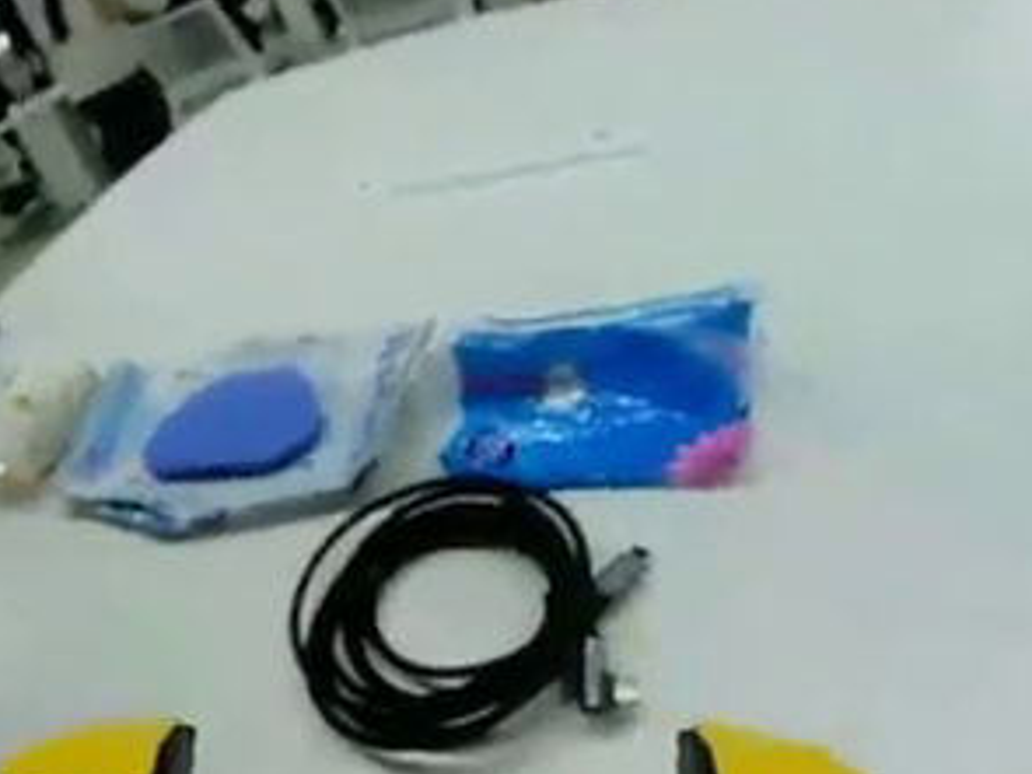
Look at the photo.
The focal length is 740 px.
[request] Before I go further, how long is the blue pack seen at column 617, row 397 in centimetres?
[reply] 12.2 cm
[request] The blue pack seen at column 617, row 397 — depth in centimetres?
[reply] 29.6 cm
